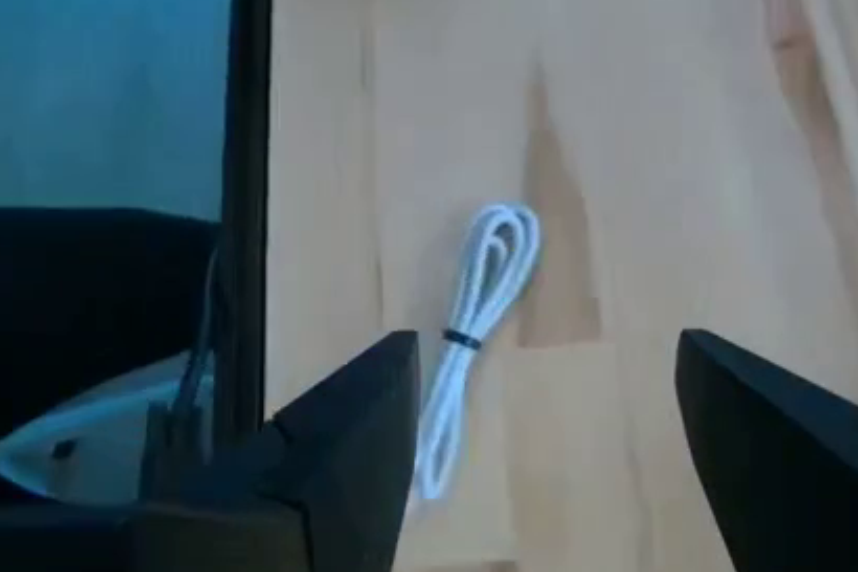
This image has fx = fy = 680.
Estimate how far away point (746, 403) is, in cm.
8.1
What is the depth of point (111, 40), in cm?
141.1
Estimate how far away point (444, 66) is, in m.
0.288
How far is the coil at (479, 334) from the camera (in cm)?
24.2
